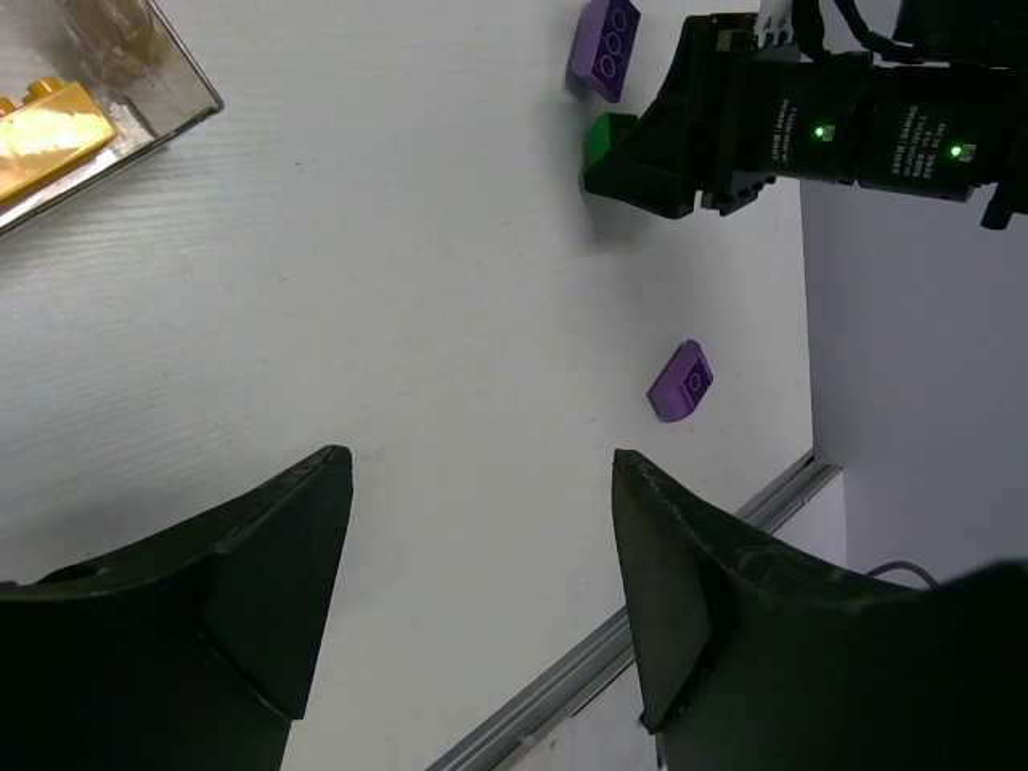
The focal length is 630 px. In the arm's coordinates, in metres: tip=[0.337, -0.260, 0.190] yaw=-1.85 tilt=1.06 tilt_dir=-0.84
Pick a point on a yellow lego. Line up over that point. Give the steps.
Yellow lego: at (48, 135)
Spot straight below the gripper: (221, 415)
Offset right in the image ≈ -0.065 m
Offset up in the image ≈ 0.096 m
Image right, in the arm's axes = (cos(yaw), sin(yaw)) = (cos(-1.85), sin(-1.85)) = (-0.276, -0.961)
Image up, in the arm's axes = (-sin(yaw), cos(yaw)) = (0.961, -0.276)
Move = offset right × image right + offset up × image up = -0.065 × (-0.276, -0.961) + 0.096 × (0.961, -0.276) = (0.110, 0.036) m
New position = tip + move = (0.337, -0.260) + (0.110, 0.036) = (0.447, -0.224) m
Length of the move = √(0.110² + 0.036²) = 0.116 m
Lined up to begin with (within 0.02 m)? 0.116 ≥ 0.02, so no
